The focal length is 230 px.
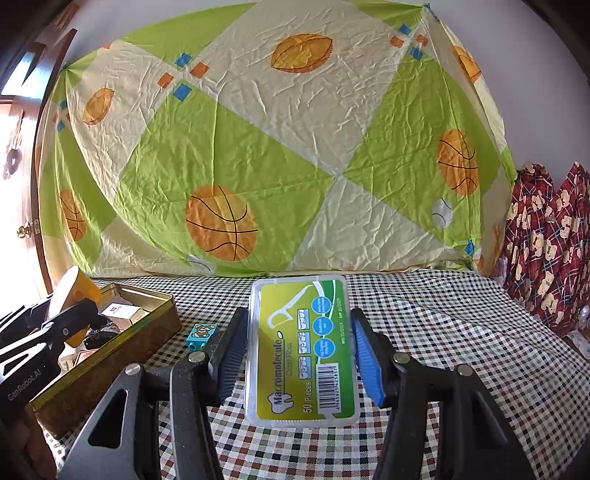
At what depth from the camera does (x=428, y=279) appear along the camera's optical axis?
41.1 cm

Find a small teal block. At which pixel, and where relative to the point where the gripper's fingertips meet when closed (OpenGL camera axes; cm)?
(201, 336), offset (-11.6, -6.1, -11.2)

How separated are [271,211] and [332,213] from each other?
0.120 m

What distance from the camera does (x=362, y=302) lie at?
37.0cm

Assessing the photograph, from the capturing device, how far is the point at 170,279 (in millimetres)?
489

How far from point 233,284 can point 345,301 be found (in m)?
0.394

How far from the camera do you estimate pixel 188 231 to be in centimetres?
44.1

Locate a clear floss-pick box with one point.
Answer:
(304, 350)

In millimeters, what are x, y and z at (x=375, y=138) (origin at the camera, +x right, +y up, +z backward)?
(157, 236, -399)

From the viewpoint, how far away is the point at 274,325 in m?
0.106

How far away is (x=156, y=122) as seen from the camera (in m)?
0.372

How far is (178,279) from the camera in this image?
1.605 feet

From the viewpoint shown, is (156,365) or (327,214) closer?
(156,365)

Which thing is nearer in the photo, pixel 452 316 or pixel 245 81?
pixel 452 316

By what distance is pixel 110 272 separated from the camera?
476 millimetres

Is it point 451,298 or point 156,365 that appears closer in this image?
point 156,365

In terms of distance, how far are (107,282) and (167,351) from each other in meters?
0.421

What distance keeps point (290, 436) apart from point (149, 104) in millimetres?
644

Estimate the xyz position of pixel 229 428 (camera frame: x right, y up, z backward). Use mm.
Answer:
(-60, -154, -150)
